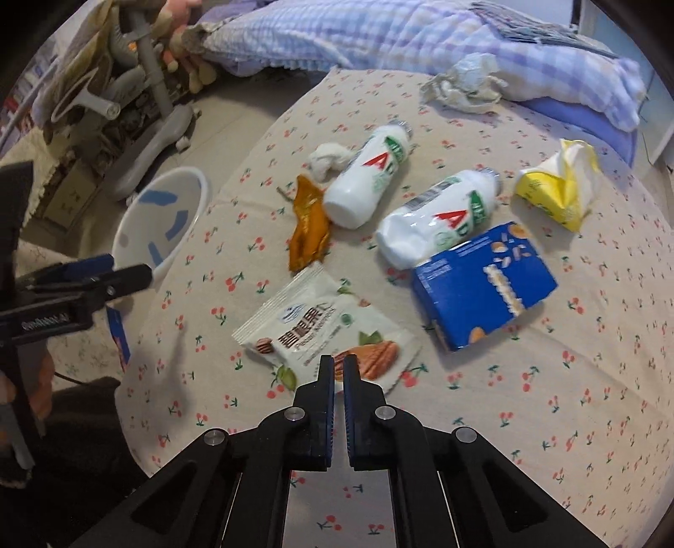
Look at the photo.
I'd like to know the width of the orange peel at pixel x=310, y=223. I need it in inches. 1.0 inches.
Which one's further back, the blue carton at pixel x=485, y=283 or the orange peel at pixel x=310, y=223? The orange peel.
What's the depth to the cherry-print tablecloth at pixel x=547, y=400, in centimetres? 12.8 centimetres.
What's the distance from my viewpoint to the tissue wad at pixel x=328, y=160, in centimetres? 20.1 centimetres.
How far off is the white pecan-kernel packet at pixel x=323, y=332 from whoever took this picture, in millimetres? 156 millimetres.
